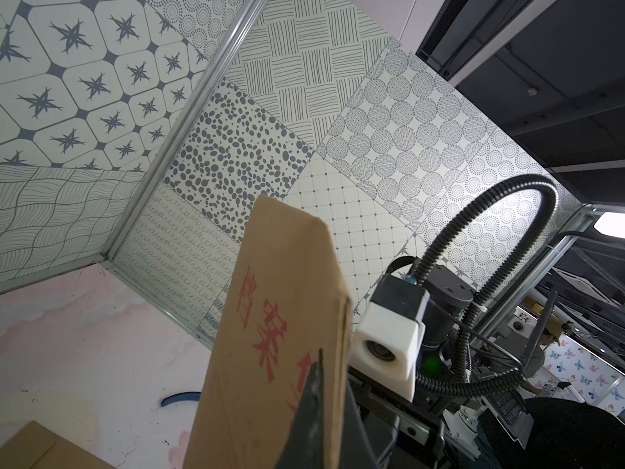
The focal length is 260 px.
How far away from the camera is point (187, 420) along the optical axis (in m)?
0.59

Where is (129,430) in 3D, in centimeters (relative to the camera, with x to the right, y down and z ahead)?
(-33.6, 33.8, 51.4)

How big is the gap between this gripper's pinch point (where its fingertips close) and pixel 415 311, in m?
0.07

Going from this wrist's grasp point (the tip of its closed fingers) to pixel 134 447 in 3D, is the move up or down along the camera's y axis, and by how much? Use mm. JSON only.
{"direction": "down", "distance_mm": 308}

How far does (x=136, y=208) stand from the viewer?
805mm

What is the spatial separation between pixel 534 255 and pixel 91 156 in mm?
1127

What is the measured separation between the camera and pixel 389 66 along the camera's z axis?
0.67 meters

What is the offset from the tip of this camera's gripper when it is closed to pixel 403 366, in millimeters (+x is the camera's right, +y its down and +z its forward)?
(49, 24, 57)

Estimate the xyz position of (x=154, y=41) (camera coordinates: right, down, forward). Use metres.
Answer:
(-0.317, -0.364, 0.539)

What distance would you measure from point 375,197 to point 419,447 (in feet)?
1.99

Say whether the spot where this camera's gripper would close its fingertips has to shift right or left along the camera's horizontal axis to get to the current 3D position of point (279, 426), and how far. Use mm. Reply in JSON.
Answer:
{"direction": "left", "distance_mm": 18}

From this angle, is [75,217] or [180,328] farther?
[180,328]

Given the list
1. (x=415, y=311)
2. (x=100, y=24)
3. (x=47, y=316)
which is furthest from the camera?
(x=47, y=316)

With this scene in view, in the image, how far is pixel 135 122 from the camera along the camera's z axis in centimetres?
62.6

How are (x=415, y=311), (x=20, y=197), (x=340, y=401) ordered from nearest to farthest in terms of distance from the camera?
1. (x=340, y=401)
2. (x=415, y=311)
3. (x=20, y=197)

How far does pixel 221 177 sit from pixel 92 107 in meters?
0.31

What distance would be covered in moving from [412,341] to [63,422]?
0.62 metres

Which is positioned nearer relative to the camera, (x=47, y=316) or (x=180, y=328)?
(x=47, y=316)

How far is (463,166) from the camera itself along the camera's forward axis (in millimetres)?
687

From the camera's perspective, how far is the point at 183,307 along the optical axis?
2.828 feet

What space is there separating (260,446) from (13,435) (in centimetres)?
56.5

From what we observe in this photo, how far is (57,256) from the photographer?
2.248 feet

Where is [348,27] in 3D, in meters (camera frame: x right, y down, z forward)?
(0.096, -0.506, 0.670)

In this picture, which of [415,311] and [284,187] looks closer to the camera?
[415,311]

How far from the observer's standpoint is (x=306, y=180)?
0.75m

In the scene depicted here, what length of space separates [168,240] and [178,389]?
0.40 meters

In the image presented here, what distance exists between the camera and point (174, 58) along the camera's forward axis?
604 millimetres
